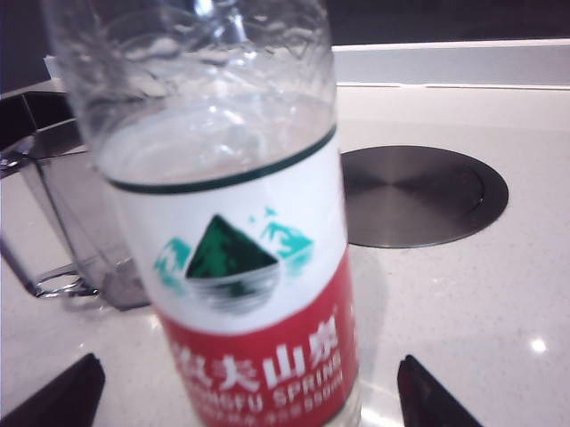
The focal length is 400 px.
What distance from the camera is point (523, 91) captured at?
0.500 meters

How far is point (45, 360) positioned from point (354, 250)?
0.187m

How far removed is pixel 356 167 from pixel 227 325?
11.55 inches

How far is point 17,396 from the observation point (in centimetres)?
19.8

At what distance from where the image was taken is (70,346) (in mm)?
223

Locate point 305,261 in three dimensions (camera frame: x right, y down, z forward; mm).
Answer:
(3, 11, 93)

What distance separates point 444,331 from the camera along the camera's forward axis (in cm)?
20.0

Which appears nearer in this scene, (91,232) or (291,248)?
(291,248)

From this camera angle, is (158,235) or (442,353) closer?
(158,235)

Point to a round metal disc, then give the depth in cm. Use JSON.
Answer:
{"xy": [419, 195], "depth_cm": 31.2}

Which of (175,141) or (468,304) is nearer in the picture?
(175,141)

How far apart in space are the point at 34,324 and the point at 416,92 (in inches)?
19.82

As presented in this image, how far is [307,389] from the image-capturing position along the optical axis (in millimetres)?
112

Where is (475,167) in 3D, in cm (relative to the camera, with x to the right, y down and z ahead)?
(15.6, -3.8, 34.2)

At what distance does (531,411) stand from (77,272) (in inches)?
9.49

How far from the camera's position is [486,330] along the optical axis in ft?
0.648

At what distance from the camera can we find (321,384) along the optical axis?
114 millimetres

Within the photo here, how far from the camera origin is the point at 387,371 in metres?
0.185
